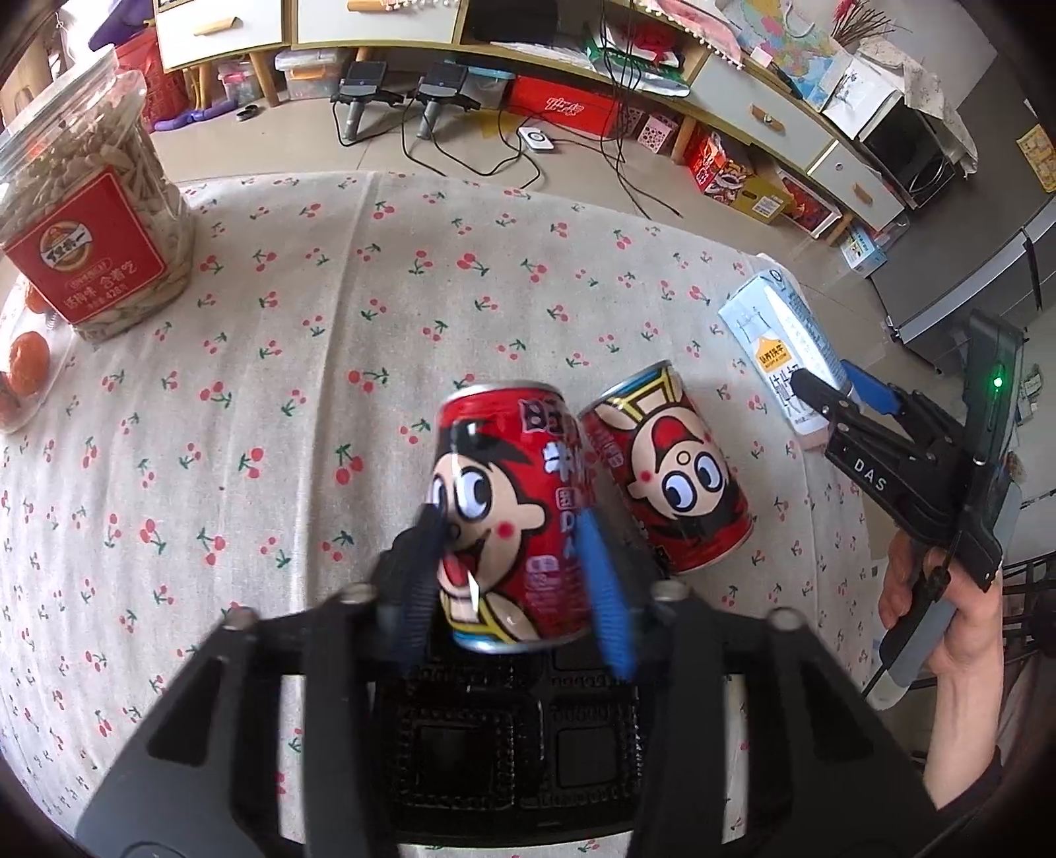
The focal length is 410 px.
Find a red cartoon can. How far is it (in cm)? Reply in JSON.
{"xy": [507, 480], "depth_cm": 11.4}
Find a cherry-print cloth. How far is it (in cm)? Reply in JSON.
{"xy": [243, 448], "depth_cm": 15.3}
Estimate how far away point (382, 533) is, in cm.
16.1
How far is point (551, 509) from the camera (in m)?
0.113
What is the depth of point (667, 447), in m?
0.153
